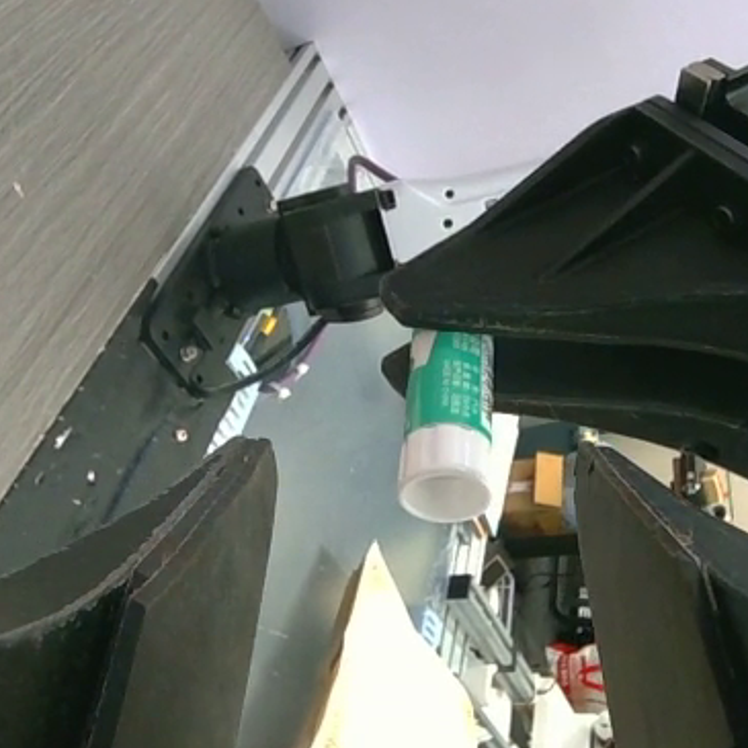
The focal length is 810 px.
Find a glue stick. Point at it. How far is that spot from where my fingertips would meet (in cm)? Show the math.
Where the fingertips would meet: at (422, 443), depth ≈ 14.9 cm
Glue stick: at (445, 484), depth ≈ 16.0 cm
Forward = object depth - fingertip depth = 16.0 - 14.9 = 1.1 cm
Right of the fingertips ≈ 0.4 cm
Down from the fingertips ≈ 1.0 cm
Straight-line distance = √(forward² + right² + down²) = √(1.1² + 0.4² + 1.0²) = 1.5 cm
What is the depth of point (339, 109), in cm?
82.2
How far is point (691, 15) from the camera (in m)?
0.705
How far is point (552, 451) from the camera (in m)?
3.833
